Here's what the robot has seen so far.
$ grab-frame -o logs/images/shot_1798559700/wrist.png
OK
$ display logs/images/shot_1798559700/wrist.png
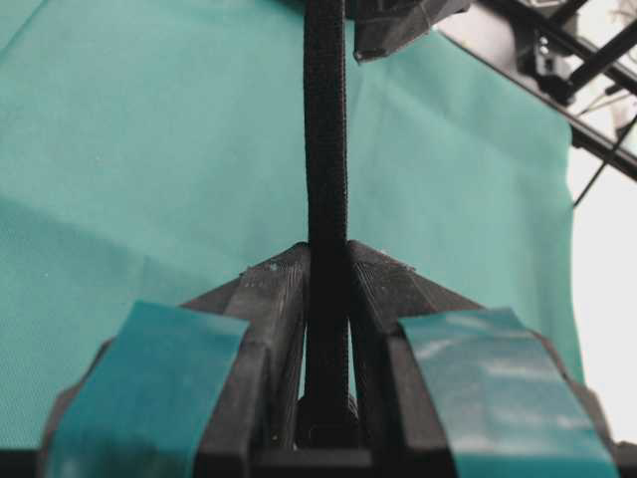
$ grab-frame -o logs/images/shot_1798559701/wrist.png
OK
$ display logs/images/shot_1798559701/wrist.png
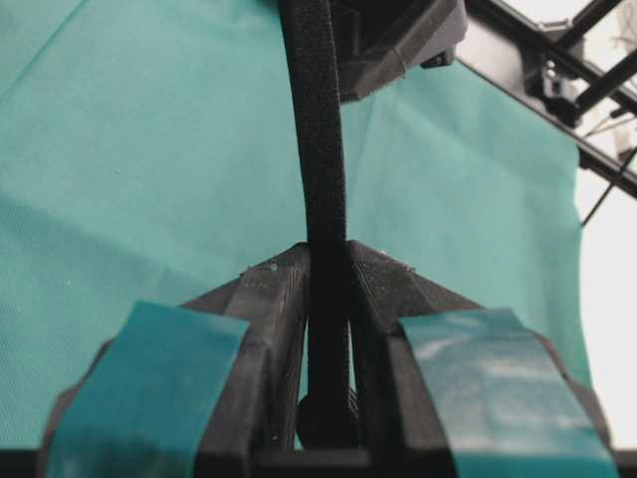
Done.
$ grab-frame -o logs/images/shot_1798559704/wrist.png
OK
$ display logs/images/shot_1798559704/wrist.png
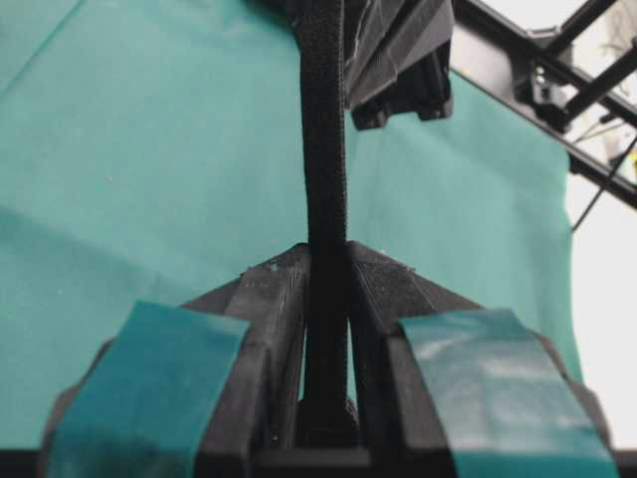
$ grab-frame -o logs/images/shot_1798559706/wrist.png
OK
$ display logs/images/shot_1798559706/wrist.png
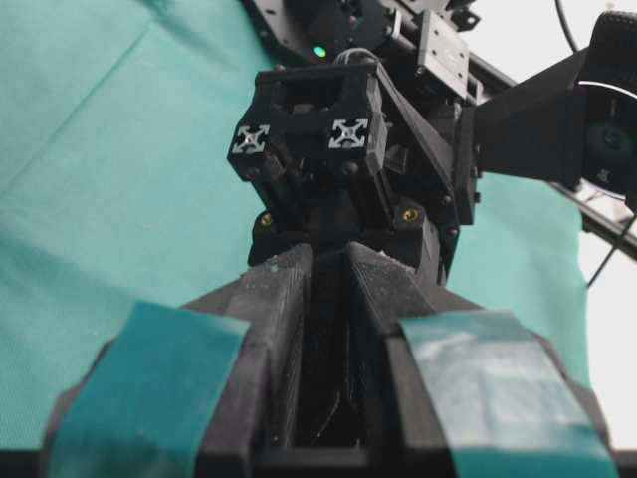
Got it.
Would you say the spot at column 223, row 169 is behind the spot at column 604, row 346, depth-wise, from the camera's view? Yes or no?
no

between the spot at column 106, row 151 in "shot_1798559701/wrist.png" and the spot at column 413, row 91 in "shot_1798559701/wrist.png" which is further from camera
the spot at column 413, row 91 in "shot_1798559701/wrist.png"

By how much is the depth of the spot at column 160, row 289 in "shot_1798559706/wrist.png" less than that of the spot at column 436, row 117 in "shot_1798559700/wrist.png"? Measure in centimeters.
20.8 centimetres

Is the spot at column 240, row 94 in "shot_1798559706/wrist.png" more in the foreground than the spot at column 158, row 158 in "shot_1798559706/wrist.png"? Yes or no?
no

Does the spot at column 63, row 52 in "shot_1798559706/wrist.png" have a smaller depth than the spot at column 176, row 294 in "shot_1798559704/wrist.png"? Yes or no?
no

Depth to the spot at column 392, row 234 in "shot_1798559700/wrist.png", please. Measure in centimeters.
51.8 centimetres

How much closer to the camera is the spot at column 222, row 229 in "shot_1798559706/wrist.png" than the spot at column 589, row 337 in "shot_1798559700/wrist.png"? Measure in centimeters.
10.7 centimetres

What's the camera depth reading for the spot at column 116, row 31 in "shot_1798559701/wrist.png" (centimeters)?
48.6 centimetres

